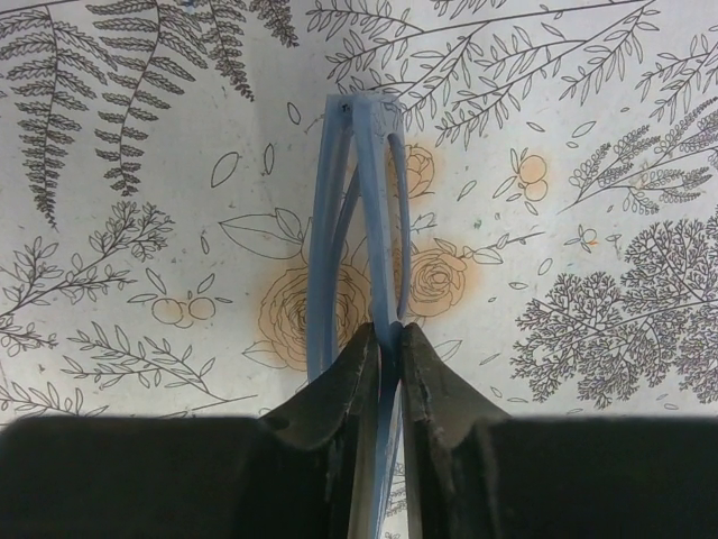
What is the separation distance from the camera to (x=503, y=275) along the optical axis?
0.175m

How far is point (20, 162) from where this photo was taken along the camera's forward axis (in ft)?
0.450

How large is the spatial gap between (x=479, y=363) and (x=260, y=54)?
132 mm

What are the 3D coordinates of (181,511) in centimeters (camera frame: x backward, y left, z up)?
(-3.0, 1.1, -1.5)

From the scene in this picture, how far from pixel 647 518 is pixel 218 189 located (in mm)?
140

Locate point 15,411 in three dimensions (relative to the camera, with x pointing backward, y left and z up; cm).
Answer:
(-16.3, 11.1, -4.6)

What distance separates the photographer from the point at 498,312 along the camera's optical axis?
0.594 ft

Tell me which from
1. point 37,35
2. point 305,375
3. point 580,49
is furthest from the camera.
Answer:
point 305,375

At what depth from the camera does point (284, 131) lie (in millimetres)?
145

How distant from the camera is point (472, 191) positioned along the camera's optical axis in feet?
0.530

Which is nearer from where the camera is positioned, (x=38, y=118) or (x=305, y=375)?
(x=38, y=118)

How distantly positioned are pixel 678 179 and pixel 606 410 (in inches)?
4.11

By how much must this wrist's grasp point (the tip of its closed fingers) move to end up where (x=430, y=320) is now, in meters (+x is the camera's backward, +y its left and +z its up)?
(-0.028, -0.017, 0.001)

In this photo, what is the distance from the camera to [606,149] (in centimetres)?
16.4

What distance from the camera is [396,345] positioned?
0.411 feet

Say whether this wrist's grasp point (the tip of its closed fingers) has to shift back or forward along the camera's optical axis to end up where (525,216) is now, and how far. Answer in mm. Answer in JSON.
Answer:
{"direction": "forward", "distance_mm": 19}

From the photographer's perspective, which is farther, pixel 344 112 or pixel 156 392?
pixel 156 392

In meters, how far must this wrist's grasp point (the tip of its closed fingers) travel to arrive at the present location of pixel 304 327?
0.035

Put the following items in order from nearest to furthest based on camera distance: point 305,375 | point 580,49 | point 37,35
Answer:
point 37,35 < point 580,49 < point 305,375

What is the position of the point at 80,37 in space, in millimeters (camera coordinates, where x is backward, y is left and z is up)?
(-129, 71, 59)

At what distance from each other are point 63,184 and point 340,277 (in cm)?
8.4

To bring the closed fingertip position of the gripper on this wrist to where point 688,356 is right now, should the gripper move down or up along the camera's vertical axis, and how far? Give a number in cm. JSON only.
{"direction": "down", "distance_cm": 1.9}

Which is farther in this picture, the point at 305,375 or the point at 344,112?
the point at 305,375

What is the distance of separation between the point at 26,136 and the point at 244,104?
0.189 ft

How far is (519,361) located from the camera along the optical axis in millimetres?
191

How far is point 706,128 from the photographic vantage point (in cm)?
16.7

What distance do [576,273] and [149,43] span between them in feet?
0.522
